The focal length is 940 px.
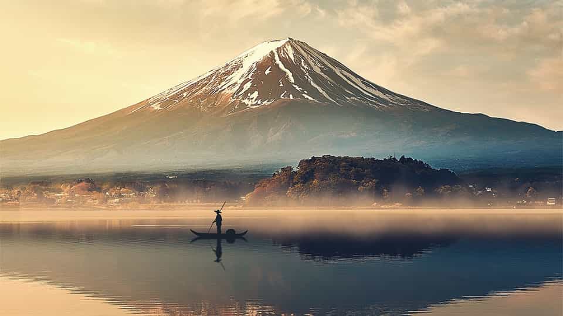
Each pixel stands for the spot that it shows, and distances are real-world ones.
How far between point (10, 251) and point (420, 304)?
3726cm

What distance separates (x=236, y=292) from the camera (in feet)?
145

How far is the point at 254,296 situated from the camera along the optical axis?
4253 cm

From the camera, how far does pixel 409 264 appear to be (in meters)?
56.7

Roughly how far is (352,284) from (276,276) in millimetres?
5801

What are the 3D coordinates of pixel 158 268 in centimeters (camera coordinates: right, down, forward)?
(-721, 649, 5481)

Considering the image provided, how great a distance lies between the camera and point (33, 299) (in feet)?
136

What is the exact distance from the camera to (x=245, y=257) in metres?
63.4

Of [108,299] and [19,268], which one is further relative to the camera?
[19,268]

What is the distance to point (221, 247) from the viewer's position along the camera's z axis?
73.0 meters

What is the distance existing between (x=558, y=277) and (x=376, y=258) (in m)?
14.1

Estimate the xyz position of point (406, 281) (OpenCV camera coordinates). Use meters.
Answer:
(6.35, 6.29, 47.59)

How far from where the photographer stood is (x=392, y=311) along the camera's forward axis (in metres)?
38.0

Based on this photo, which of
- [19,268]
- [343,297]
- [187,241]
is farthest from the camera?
[187,241]

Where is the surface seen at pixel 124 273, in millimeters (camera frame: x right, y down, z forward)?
(-8793, 6468, 52406)

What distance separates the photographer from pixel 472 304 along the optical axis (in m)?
39.8

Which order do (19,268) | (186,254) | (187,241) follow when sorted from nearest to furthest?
(19,268)
(186,254)
(187,241)

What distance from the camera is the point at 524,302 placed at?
40219 millimetres

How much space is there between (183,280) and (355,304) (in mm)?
12418

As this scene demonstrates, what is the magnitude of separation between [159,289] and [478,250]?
30479 millimetres

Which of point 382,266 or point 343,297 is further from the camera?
point 382,266

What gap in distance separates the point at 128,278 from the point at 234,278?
18.6ft

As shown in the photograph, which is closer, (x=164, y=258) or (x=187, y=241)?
(x=164, y=258)
